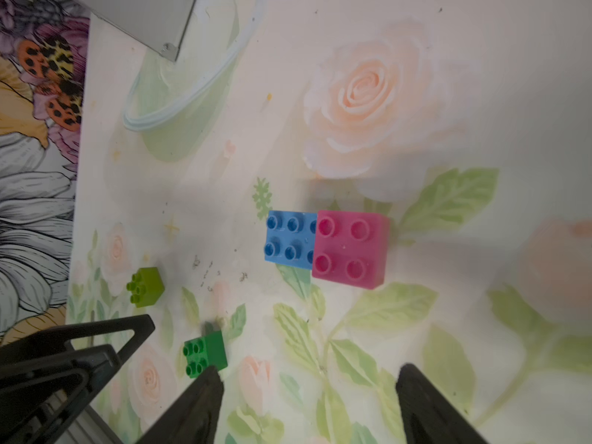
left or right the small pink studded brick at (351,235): right
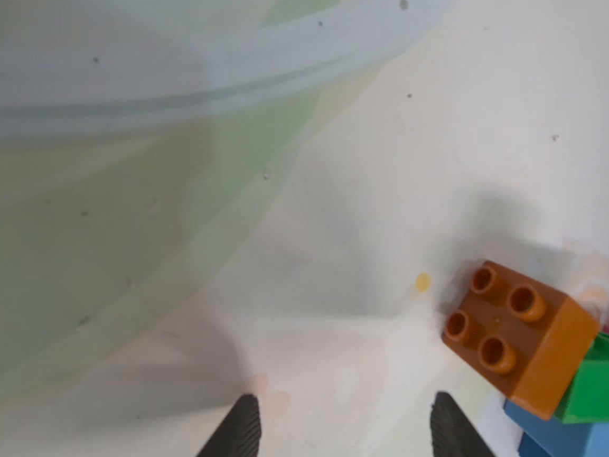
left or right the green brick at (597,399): right
